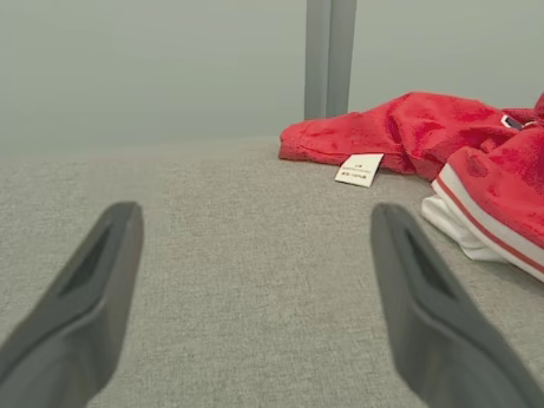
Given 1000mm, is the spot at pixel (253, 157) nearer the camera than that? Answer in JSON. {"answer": true}
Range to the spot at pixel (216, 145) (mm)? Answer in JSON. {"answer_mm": 484}
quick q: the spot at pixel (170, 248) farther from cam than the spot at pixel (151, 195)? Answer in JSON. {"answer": false}
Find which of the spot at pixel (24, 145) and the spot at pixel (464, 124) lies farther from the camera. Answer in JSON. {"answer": "spot at pixel (24, 145)"}
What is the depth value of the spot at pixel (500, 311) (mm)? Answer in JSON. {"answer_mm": 295}
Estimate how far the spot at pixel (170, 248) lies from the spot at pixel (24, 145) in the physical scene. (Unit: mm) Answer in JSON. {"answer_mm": 539}
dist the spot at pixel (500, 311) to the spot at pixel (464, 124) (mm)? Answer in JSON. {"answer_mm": 193}
